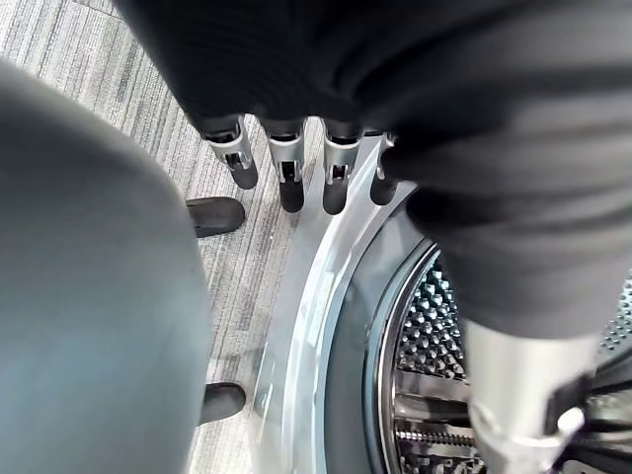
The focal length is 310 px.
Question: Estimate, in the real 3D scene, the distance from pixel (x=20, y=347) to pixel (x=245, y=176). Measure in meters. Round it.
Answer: 0.12 m.

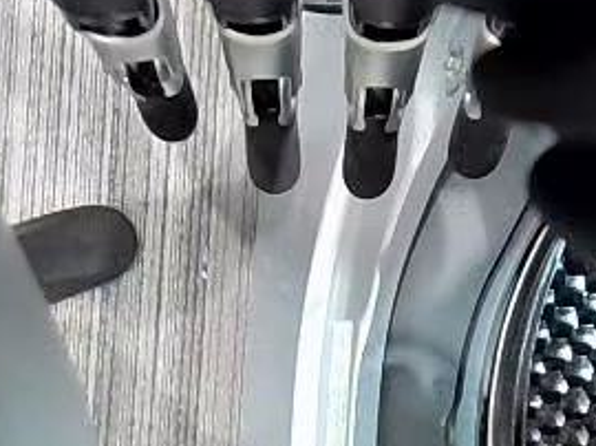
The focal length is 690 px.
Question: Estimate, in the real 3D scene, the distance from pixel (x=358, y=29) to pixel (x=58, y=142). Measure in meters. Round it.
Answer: 0.50 m.

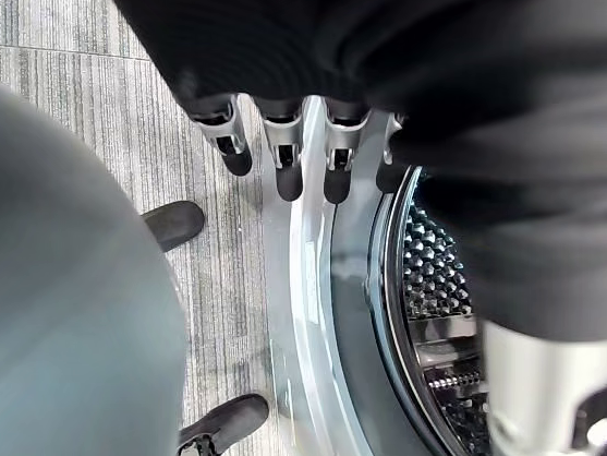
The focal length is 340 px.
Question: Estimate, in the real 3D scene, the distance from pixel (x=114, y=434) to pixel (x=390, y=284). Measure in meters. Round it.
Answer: 0.21 m.

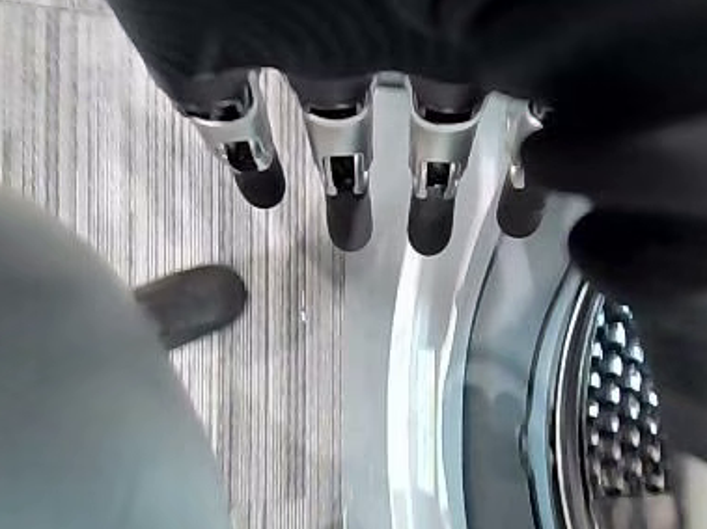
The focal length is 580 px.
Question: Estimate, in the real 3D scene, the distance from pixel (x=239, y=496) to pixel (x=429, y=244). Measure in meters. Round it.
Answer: 0.48 m.

